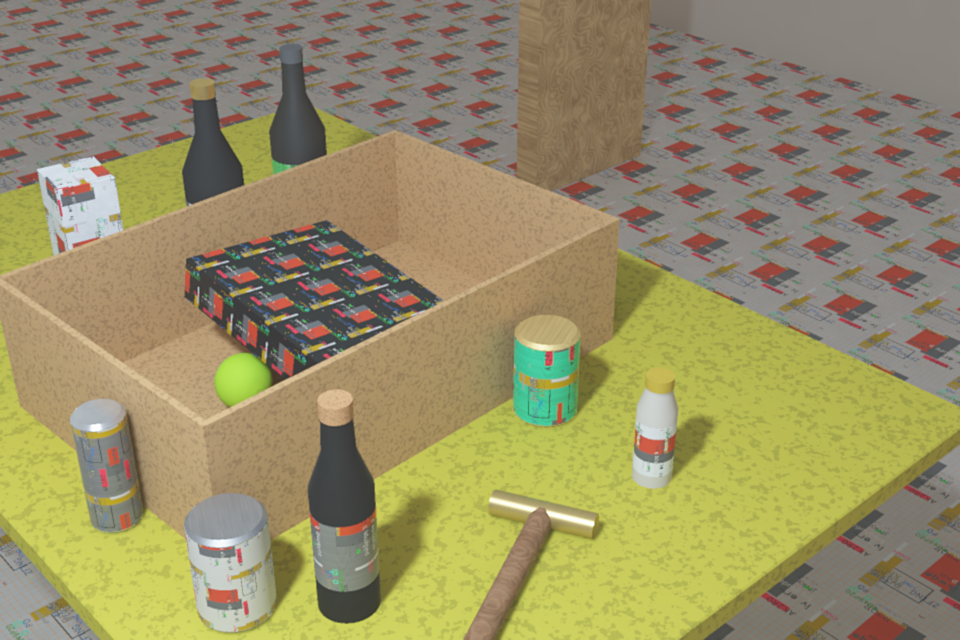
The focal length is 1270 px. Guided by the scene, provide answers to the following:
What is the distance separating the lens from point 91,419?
1224 mm

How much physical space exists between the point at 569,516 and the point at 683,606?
14.7cm

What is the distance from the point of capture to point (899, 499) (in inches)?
94.78

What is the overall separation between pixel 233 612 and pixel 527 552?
28.3 cm

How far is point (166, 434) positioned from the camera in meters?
1.214

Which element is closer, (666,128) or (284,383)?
(284,383)

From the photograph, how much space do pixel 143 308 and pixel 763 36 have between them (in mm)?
3499

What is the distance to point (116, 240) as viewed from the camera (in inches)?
58.40

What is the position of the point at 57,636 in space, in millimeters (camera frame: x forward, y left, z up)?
(2099, 701, -525)

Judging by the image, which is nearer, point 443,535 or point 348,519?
point 348,519

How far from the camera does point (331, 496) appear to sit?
1.102 meters

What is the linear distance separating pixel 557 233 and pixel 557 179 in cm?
202.3

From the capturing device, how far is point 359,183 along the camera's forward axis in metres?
1.737

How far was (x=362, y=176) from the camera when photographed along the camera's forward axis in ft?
5.696

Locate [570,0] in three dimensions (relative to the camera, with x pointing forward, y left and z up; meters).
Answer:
(3.348, -0.239, 0.845)

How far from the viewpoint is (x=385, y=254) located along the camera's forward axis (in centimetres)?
179.9

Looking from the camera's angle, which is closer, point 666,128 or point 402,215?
point 402,215
